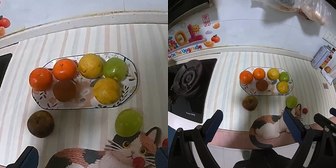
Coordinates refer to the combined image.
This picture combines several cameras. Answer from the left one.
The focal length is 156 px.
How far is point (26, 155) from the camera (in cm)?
9.3
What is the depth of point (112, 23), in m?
0.473
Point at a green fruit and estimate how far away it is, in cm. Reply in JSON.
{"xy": [129, 122], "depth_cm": 30.2}
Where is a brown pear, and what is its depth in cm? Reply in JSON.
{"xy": [41, 123], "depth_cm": 32.8}
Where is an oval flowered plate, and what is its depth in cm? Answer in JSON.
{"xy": [135, 82], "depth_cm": 35.0}
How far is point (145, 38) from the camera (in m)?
0.432
